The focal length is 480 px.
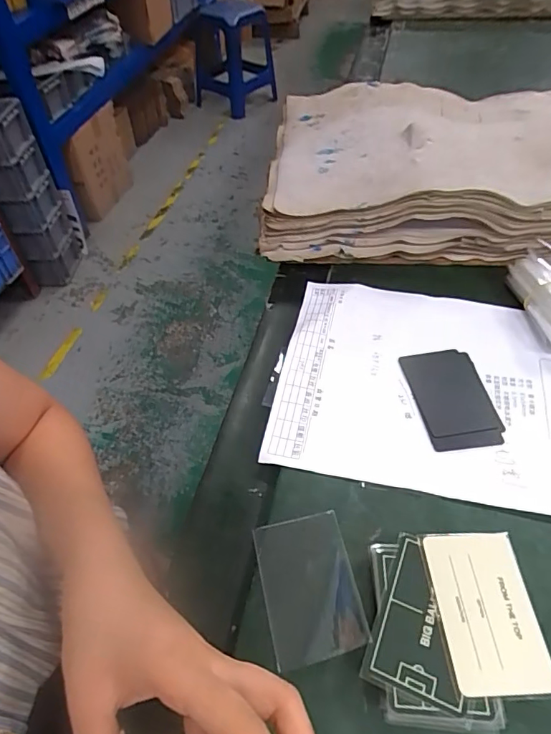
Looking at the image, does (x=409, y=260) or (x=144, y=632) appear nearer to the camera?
(x=144, y=632)

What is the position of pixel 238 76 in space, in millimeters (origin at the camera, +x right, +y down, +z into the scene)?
(-196, -1514, 2562)

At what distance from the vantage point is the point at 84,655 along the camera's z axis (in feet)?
0.733

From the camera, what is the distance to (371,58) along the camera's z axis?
0.931 meters

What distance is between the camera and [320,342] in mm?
428

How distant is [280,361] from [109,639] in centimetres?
25.6

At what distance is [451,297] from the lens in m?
0.464

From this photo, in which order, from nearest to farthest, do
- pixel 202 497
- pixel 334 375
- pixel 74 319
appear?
1. pixel 202 497
2. pixel 334 375
3. pixel 74 319

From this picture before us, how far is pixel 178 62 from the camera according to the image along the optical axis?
2.486m

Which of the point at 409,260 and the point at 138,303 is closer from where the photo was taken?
the point at 409,260

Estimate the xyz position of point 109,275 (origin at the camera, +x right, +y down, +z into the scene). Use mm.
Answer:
(-613, -336, 1769)

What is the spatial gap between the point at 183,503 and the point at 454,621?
98.7cm

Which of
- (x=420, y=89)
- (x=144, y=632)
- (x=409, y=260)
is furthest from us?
(x=420, y=89)

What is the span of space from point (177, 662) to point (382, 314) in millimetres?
333

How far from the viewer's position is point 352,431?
0.374 metres

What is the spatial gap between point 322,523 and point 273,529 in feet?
0.111

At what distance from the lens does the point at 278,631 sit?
284mm

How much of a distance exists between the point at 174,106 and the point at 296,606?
2721 millimetres

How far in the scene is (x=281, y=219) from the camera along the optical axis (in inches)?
18.79

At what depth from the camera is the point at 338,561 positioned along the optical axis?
30.7cm

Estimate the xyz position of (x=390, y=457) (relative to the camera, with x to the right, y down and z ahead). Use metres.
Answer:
(0.085, 0.067, 0.358)

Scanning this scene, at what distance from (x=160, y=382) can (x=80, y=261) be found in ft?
2.392

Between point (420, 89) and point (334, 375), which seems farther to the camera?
point (420, 89)
